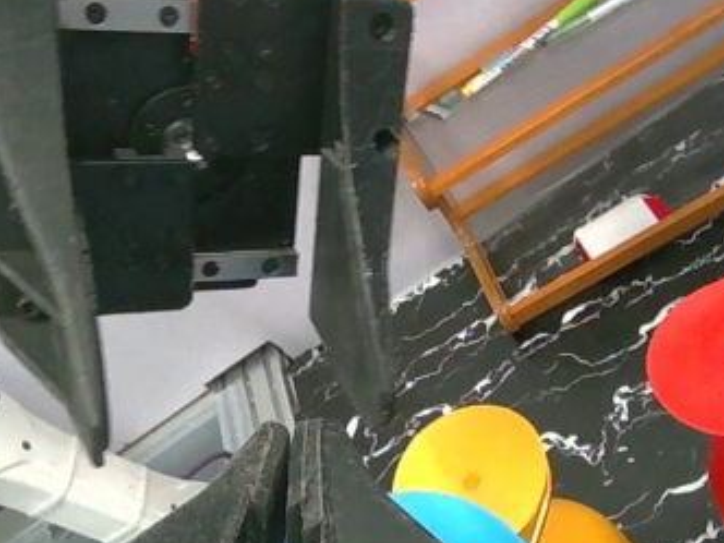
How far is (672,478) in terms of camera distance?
0.616 m

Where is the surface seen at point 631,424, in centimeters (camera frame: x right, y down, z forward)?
(20.8, 11.9, 66.2)

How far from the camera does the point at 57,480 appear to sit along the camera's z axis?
56.4 centimetres

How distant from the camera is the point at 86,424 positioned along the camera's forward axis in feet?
0.658

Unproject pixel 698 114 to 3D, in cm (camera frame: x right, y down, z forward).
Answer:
(31.3, -14.5, 81.6)

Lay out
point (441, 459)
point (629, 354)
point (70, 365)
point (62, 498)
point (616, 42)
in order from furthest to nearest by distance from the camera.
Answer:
point (616, 42)
point (629, 354)
point (62, 498)
point (441, 459)
point (70, 365)

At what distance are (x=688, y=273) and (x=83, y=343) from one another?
2.021ft

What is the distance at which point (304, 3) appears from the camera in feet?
0.827

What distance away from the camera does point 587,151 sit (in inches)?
33.94

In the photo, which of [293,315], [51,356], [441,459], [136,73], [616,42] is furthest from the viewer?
[293,315]

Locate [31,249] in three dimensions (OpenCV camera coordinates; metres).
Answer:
(-0.092, -0.006, 0.237)

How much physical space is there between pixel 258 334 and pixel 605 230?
1.284 feet

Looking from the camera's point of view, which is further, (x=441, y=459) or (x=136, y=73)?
(x=441, y=459)

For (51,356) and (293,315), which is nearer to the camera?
(51,356)

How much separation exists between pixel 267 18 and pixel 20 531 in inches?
37.64

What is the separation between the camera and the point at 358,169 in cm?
24.5

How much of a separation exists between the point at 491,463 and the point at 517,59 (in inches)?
18.49

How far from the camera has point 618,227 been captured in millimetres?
763

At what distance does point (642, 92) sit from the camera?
851 mm

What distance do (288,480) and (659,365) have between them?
10.91 inches

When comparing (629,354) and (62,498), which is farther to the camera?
(629,354)

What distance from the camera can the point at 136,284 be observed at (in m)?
0.266

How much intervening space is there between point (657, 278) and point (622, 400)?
0.387 ft
